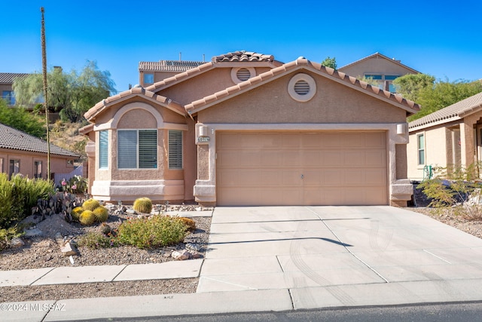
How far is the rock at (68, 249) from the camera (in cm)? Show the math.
Opposite edges: (60, 250), (76, 250)
Real size ~ 30.7 cm
Size in pixels = 76 - 60 = 16 px
Focal length ~ 410 px
Depth = focal length * real size / size in pixels = 410 * 30.7 / 16 = 786.7 cm
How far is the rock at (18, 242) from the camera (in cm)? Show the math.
Opposite edges: (10, 243), (24, 243)
Real size ~ 29.6 cm
Size in pixels = 24 - 10 = 14 px
Depth = focal length * real size / size in pixels = 410 * 29.6 / 14 = 866.9 cm
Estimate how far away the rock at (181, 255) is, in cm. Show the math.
Opposite edges: (171, 256), (190, 253)
Real size ~ 35.5 cm
Size in pixels = sqrt((190 - 171)**2 + (256 - 253)**2) = 19 px
Depth = focal length * real size / size in pixels = 410 * 35.5 / 19 = 766.1 cm
